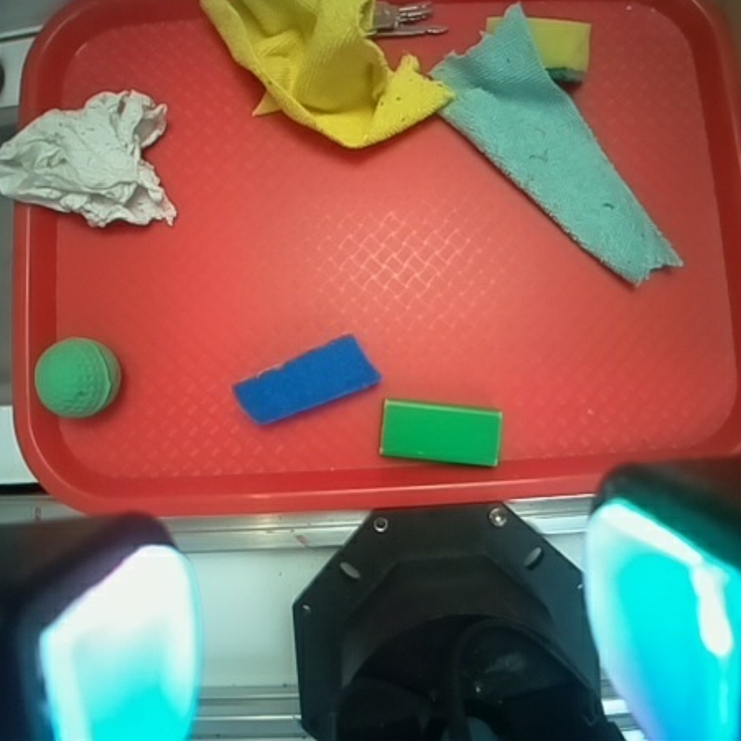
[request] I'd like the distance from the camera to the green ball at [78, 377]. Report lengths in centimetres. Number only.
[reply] 30.3
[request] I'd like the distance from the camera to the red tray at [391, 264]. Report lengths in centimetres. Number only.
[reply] 34.2
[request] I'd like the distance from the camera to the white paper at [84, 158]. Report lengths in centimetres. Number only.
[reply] 32.5
